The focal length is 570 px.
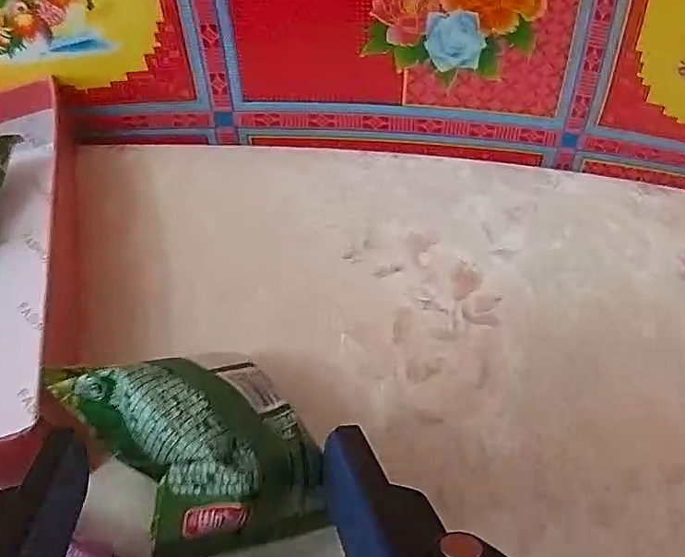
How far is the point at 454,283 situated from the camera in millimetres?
183

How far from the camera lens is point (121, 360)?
0.160m

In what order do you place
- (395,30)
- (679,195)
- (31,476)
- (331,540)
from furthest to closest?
(679,195)
(395,30)
(331,540)
(31,476)

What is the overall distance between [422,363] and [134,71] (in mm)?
158

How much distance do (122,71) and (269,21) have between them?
6.6 centimetres

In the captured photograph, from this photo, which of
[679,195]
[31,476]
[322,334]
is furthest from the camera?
[679,195]

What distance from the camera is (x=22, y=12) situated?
183 millimetres

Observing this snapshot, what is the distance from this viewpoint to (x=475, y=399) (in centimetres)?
15.6

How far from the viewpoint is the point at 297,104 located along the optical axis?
220mm

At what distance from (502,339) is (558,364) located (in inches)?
0.76

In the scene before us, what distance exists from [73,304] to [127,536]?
0.076 m

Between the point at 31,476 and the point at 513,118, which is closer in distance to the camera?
the point at 31,476

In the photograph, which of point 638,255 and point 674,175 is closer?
point 638,255

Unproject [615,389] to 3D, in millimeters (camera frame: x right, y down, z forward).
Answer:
(86, 32, 159)

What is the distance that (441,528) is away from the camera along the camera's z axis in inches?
3.41

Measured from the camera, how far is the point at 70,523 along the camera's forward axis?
0.298 feet

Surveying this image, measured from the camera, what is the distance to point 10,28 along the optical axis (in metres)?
0.187

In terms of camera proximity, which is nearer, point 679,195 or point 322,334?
point 322,334

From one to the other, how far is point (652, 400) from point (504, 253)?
0.071 m

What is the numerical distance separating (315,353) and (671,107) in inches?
7.01

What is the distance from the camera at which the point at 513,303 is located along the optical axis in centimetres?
17.8

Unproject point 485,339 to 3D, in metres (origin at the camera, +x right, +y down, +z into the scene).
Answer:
(0.044, 0.018, 0.170)

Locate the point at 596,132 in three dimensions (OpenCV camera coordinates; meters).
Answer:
(0.109, -0.060, 0.217)
